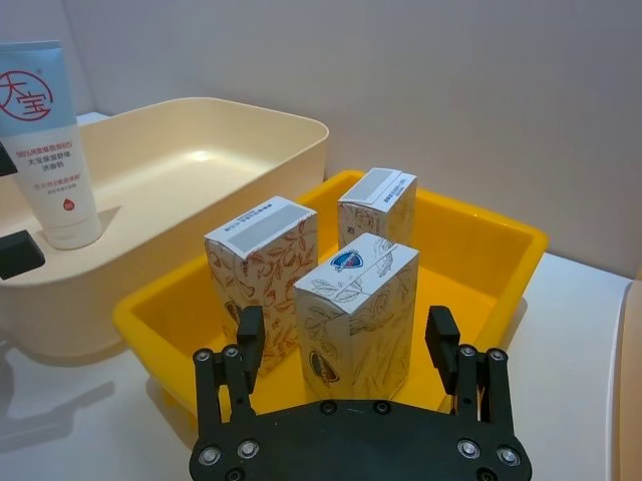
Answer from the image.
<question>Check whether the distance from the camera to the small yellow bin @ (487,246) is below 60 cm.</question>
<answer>yes</answer>
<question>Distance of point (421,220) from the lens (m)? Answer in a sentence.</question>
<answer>Along the camera's viewing axis, point (421,220) is 0.336 m out.</answer>
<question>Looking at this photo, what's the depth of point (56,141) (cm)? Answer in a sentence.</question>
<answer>Measured from the camera, point (56,141) is 33.3 cm away.</answer>
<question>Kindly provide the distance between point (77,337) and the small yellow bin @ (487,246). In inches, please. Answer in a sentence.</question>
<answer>The segment joining point (77,337) and the small yellow bin @ (487,246) has a length of 11.8 in.</answer>
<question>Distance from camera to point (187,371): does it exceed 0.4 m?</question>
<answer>no</answer>
